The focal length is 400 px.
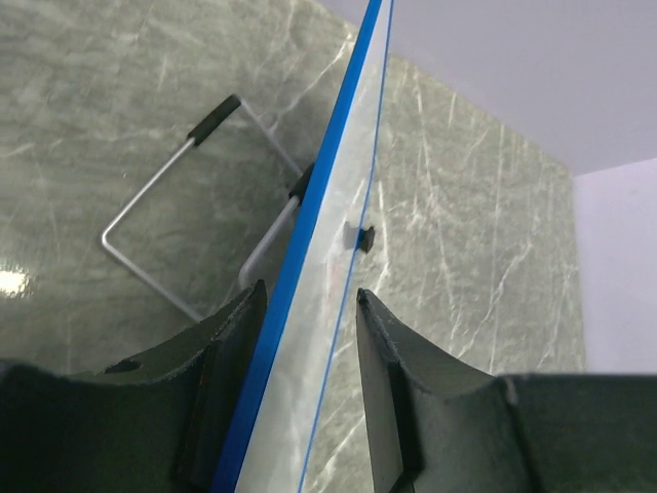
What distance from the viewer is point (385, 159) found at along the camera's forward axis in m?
0.446

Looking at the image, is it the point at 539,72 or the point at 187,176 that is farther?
the point at 539,72

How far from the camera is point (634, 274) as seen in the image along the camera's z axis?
81.9 cm

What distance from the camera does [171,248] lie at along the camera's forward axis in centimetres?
27.7

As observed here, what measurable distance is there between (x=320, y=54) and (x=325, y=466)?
38.3cm

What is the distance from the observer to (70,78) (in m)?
0.245

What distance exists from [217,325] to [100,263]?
0.181 m

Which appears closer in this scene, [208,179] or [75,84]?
[75,84]

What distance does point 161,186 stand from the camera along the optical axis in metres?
0.277

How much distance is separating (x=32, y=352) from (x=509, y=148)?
694mm

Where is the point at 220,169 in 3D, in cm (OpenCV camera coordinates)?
(-8.2, -6.1, 30.9)

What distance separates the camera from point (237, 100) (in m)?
0.324

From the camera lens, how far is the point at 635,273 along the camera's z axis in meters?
0.818

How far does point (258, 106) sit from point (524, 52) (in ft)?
1.159

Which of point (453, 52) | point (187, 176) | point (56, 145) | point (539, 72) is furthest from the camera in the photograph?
point (539, 72)

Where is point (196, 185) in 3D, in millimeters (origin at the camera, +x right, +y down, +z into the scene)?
(-96, -47, 294)

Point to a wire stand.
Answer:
(215, 120)

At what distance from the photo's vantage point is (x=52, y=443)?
41mm
